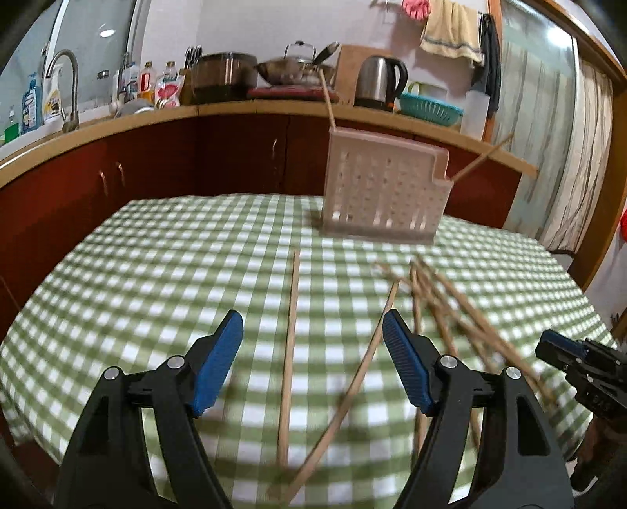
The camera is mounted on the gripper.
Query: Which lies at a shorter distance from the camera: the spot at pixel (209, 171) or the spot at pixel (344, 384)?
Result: The spot at pixel (344, 384)
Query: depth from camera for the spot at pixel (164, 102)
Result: 0.75 m
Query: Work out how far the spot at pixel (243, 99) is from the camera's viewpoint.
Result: 0.82 m
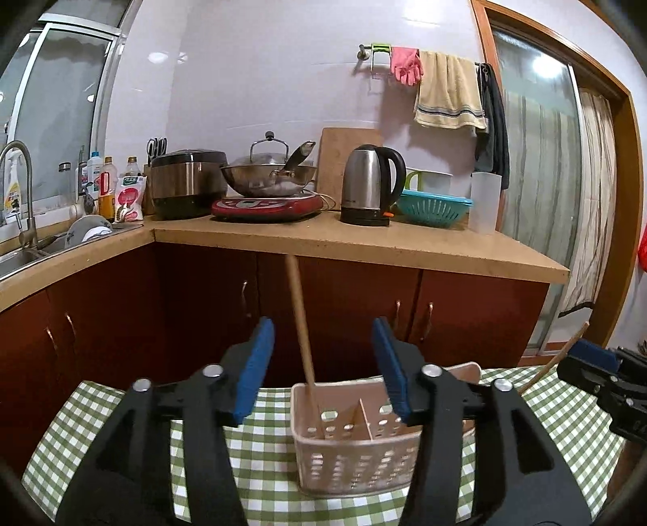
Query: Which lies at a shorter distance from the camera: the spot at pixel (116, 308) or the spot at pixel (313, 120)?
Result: The spot at pixel (116, 308)
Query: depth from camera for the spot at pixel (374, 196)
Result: 0.66 m
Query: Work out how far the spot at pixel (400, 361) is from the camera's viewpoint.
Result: 0.08 m
